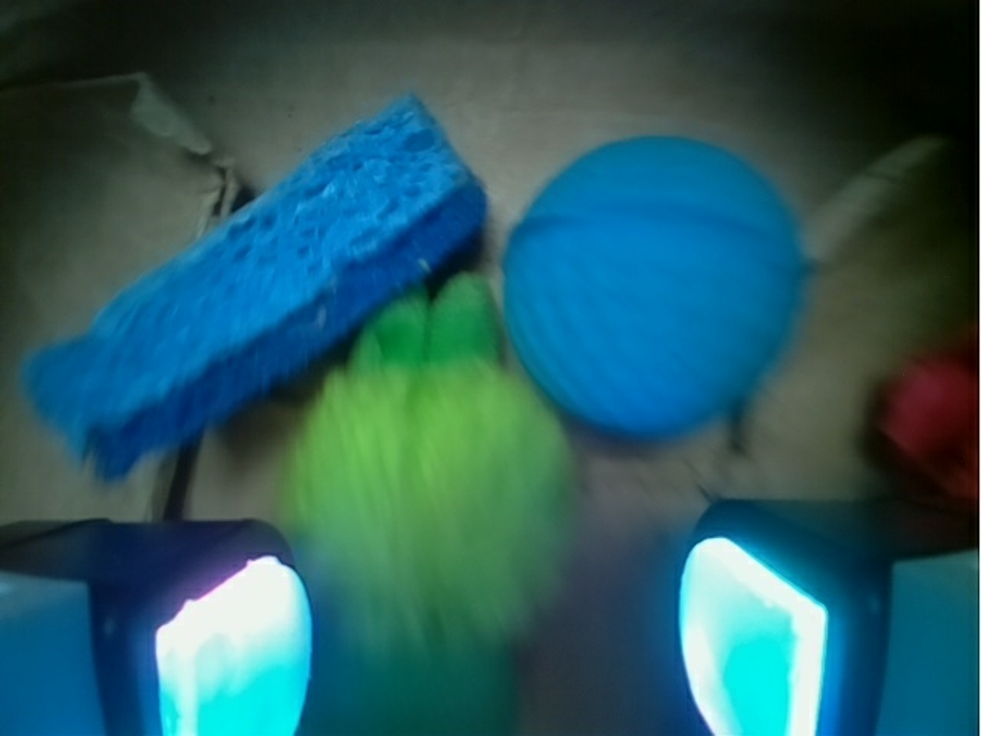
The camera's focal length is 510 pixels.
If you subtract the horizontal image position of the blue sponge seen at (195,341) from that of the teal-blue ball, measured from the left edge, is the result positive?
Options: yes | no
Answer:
yes
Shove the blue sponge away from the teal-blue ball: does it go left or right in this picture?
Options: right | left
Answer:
left
